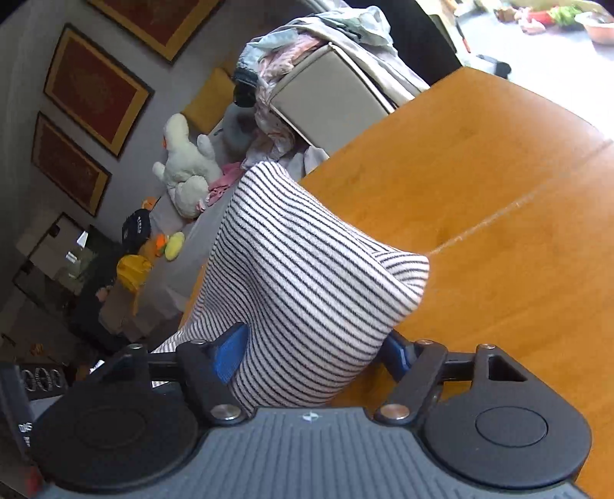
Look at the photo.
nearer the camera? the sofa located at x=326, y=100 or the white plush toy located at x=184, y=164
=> the sofa
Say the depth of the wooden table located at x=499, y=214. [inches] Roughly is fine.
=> 6in
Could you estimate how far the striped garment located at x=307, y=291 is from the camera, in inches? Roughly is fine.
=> 5in
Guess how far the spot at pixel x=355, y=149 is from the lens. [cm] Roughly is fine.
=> 35cm
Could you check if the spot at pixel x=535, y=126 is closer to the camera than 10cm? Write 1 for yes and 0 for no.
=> 0
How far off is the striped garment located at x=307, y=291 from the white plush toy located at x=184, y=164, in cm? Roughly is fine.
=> 154cm
